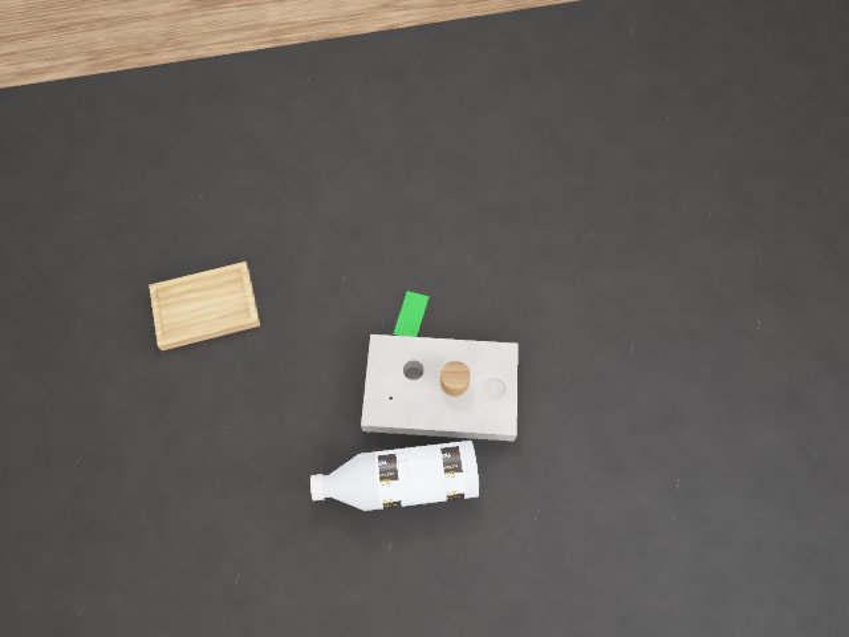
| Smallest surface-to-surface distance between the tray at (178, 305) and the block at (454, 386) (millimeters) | 156 |
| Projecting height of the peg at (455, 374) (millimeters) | 32 |
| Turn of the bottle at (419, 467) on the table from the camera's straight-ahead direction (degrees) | 83 |
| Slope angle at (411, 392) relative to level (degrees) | 0 |
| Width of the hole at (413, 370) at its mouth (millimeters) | 27 |
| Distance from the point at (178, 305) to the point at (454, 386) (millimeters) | 404 |
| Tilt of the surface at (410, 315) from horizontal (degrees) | 0 |
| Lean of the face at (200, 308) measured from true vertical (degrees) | 90 |
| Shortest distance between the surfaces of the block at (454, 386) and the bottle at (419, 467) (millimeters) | 12 |
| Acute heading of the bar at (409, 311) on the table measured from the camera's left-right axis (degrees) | 74 |
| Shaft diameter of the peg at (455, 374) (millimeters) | 37 |
